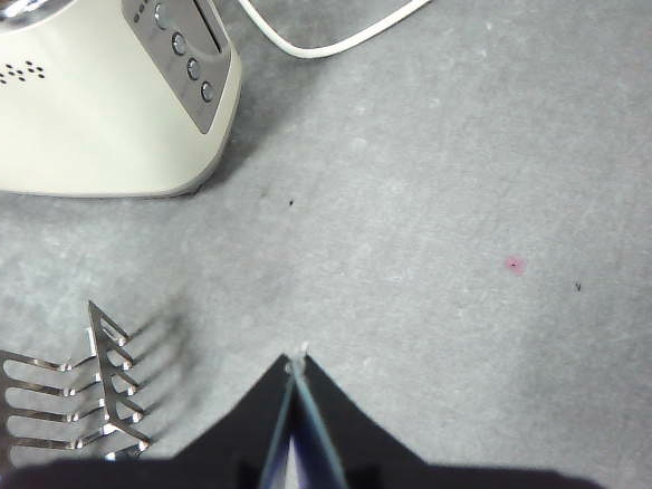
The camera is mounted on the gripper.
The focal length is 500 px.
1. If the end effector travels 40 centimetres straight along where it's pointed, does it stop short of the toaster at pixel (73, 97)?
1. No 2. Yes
1. No
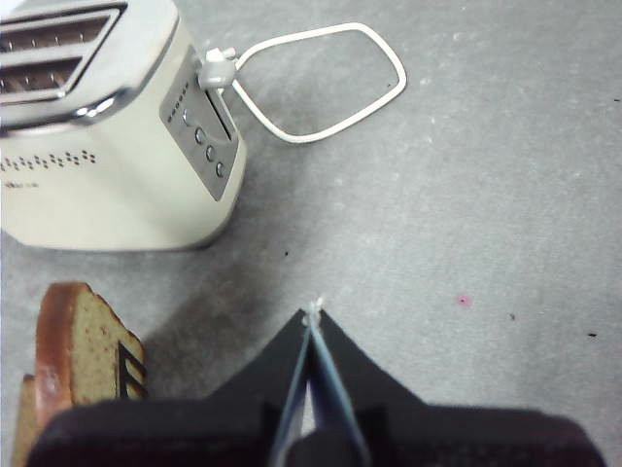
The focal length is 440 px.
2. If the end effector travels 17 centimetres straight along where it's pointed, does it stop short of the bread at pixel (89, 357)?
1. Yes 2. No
2. No
